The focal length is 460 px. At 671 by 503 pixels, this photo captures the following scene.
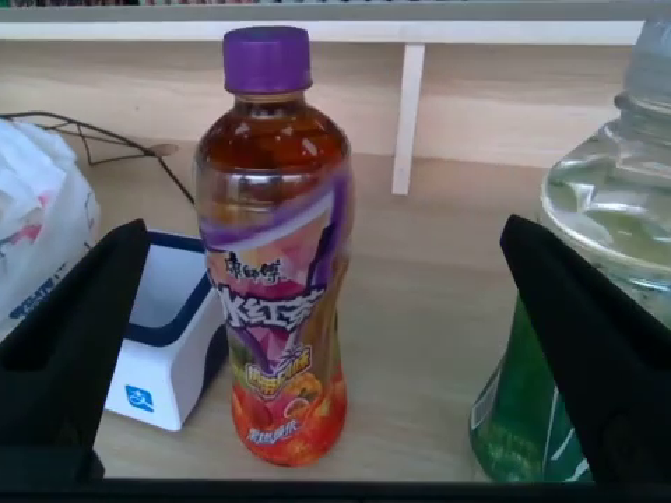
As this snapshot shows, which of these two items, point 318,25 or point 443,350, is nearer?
point 443,350

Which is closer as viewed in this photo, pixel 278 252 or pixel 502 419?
pixel 278 252

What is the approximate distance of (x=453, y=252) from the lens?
42.4cm

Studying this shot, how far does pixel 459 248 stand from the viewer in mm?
430

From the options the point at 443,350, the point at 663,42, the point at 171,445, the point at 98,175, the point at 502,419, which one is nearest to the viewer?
the point at 663,42

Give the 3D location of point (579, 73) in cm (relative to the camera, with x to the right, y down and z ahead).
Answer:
(24.1, -17.7, 47.2)

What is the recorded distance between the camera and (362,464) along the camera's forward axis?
25.9cm

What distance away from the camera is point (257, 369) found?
0.203 m

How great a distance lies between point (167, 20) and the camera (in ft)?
1.468

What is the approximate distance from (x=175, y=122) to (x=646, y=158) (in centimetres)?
58.9

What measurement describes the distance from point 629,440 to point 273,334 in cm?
13.0

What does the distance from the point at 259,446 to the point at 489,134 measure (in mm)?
425

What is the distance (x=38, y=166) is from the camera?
0.433 meters

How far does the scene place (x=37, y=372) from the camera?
69 millimetres

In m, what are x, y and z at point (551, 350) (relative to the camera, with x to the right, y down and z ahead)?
(0.047, 0.022, 0.103)

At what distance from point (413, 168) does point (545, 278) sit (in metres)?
0.453

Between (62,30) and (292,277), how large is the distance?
0.469 m

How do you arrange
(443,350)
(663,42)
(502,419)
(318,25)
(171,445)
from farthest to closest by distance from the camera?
(318,25) > (443,350) > (171,445) > (502,419) > (663,42)

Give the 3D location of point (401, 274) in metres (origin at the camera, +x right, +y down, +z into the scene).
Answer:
(0.056, 0.020, 0.398)

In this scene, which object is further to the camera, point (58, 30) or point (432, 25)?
point (58, 30)

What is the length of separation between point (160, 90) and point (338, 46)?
253 mm

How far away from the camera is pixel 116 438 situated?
0.860 ft

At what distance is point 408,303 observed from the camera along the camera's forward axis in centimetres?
37.0
